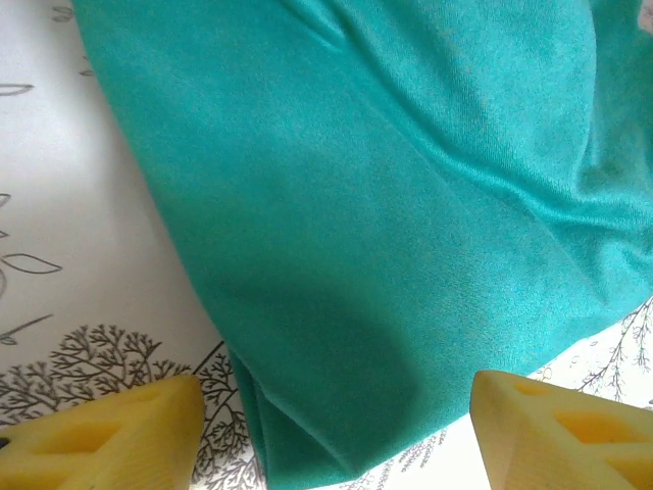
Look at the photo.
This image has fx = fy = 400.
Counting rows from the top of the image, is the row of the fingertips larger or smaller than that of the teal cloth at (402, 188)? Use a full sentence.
The row number is larger for the fingertips.
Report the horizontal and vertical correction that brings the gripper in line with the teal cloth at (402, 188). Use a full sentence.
The horizontal and vertical correction to target the teal cloth is 0.017 m to the right and 0.039 m up.
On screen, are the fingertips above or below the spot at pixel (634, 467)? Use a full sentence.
The fingertips appear above the spot at pixel (634, 467) in the camera image.
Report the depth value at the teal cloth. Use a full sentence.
From where the picture was taken, the teal cloth is about 0.106 m away.
